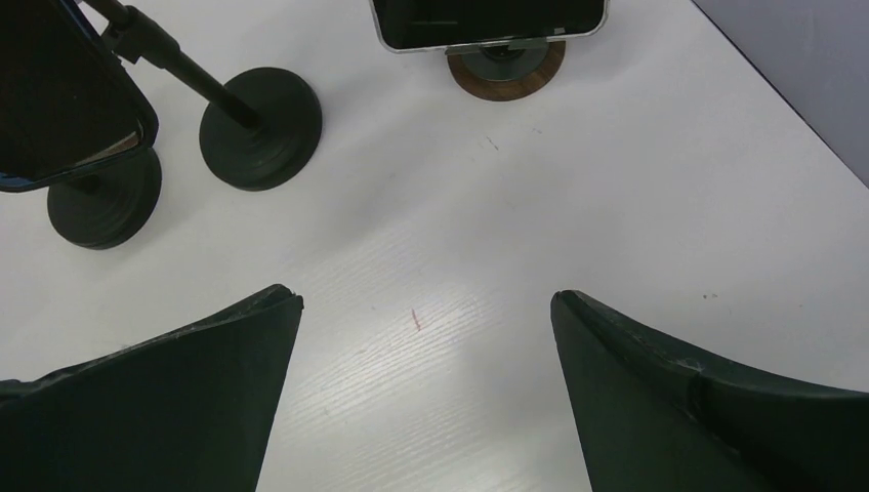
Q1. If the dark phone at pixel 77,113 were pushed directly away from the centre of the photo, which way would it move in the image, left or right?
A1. left

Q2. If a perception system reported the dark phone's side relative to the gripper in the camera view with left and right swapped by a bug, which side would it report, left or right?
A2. right

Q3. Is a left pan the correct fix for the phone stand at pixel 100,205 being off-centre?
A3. yes

